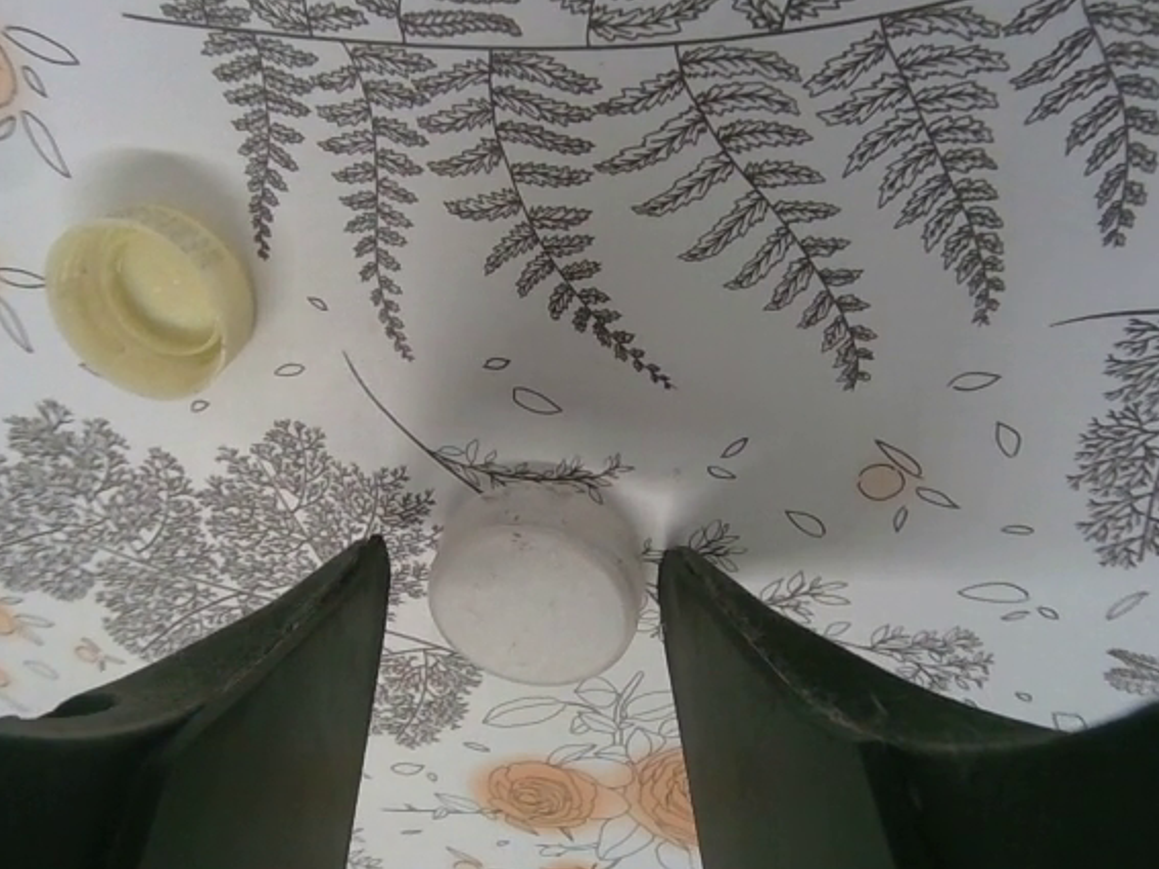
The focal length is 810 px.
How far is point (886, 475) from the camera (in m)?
0.132
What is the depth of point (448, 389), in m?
0.138
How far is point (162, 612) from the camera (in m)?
0.183
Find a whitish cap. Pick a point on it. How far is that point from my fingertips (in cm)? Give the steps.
Where the fingertips would meet: pixel (521, 558), depth ≈ 14.9 cm
Whitish cap: pixel (534, 593), depth ≈ 14.7 cm
Forward = object depth − fingertip depth = 14.7 − 14.9 = -0.2 cm
Right of the fingertips ≈ 0.2 cm
Down from the fingertips ≈ 0.6 cm
Total distance = √(forward² + right² + down²) = √((-0.2)² + 0.2² + 0.6²) = 0.7 cm
